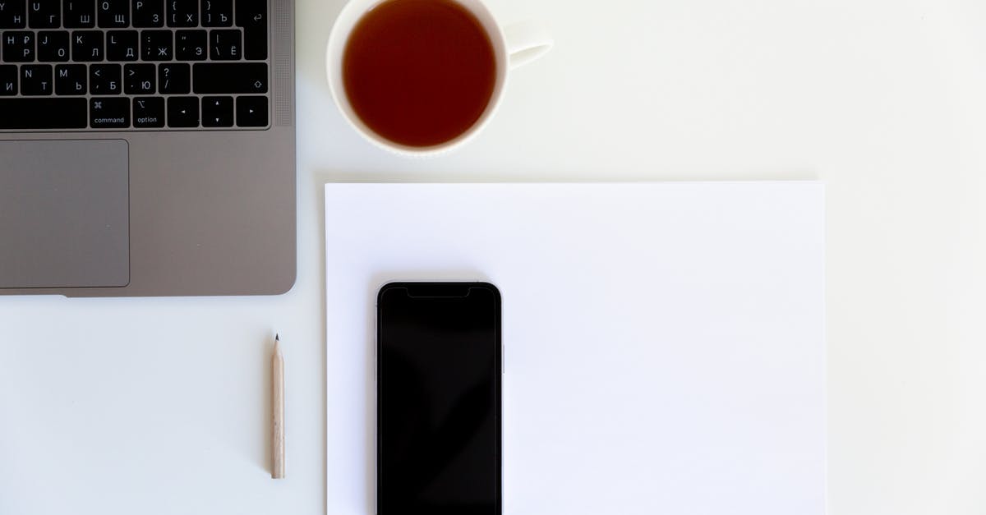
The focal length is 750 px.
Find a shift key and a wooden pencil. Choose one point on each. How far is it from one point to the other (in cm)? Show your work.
Shift key: at (228, 78), depth ≈ 42.3 cm
Wooden pencil: at (278, 410), depth ≈ 44.7 cm
Offset in the image plane ≈ 19.2 cm
Depth offset = 44.7 - 42.3 = 2.4 cm
Total distance = sqrt(offset in the image plane^2 + depth offset^2) = sqrt(19.2^2 + 2.4^2) = 19.3 cm
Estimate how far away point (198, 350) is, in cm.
45.4
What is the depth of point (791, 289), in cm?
45.9
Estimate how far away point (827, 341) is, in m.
0.465
